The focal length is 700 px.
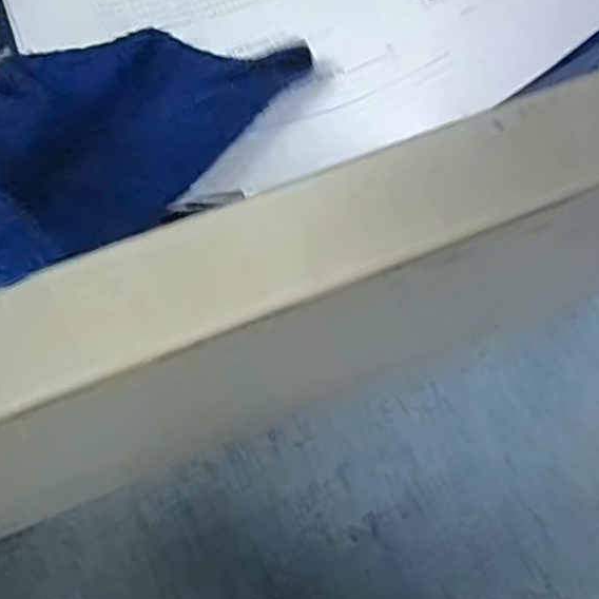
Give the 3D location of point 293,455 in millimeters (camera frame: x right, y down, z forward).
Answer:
(-5, 131, 660)

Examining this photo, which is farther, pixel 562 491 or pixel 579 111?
pixel 562 491

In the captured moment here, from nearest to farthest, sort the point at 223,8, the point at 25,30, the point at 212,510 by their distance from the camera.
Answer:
the point at 25,30
the point at 223,8
the point at 212,510

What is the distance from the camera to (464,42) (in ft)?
0.752

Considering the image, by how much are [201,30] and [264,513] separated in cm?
49.7

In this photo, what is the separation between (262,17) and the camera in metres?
0.237

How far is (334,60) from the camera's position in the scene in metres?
0.232

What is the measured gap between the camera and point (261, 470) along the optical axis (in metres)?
0.655

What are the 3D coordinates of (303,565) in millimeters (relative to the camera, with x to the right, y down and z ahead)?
(3, 213, 636)

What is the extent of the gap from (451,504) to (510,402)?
0.353 ft

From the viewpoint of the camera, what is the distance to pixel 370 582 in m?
0.632

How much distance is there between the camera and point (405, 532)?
64.7cm

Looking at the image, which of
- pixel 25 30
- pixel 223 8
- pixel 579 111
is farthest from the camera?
pixel 223 8

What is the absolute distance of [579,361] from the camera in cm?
70.0

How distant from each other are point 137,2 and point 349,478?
19.97 inches

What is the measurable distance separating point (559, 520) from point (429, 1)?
1.770 feet

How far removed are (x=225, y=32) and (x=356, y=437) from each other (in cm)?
49.0

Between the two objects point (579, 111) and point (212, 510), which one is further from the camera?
point (212, 510)

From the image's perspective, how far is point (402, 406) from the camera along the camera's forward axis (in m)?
0.678

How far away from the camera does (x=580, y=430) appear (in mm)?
682

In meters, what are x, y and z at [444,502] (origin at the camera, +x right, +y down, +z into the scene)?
(0.126, 0.169, 0.656)

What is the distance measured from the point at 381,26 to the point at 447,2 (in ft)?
0.085

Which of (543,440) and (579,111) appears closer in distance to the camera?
(579,111)
